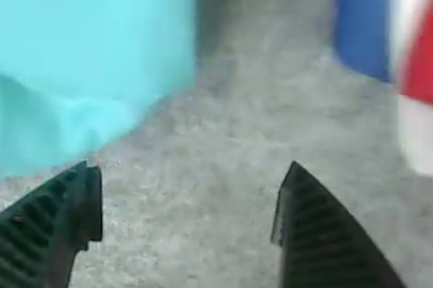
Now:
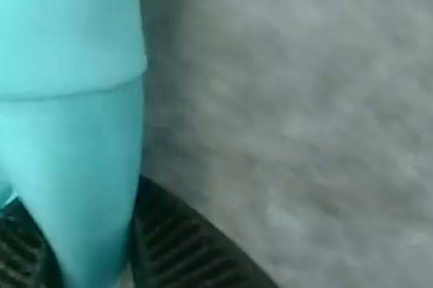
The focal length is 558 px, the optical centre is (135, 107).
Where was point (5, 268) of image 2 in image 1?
on the gripper
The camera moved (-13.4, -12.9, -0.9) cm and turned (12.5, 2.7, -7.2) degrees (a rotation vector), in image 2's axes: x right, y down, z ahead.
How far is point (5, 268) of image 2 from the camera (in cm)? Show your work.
Same point in image 1: it moves with the camera, so can't triangulate
Estimated depth ≈ 9.7 cm
